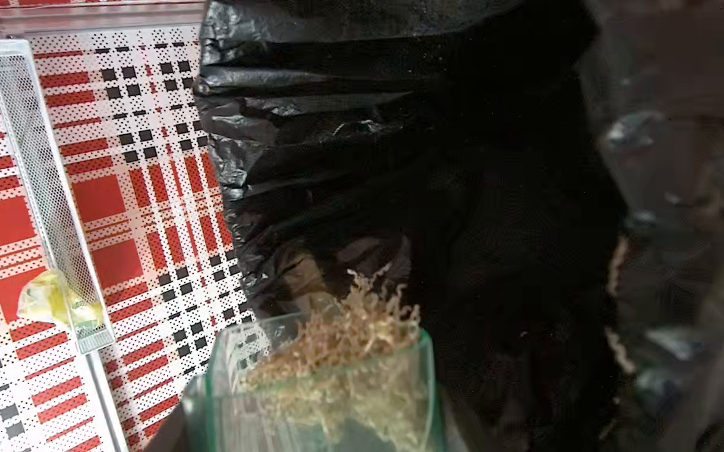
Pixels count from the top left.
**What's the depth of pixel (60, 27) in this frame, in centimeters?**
Approx. 59.5 centimetres.

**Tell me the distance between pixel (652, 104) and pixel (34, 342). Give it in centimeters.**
Approx. 84.3 centimetres.

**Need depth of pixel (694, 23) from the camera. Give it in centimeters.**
Approx. 7.1 centimetres.

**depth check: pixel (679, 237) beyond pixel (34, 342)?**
No.

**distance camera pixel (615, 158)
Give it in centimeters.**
Approx. 7.3 centimetres.

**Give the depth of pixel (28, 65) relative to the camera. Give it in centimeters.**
Approx. 52.3 centimetres.

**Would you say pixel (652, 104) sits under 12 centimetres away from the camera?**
Yes.

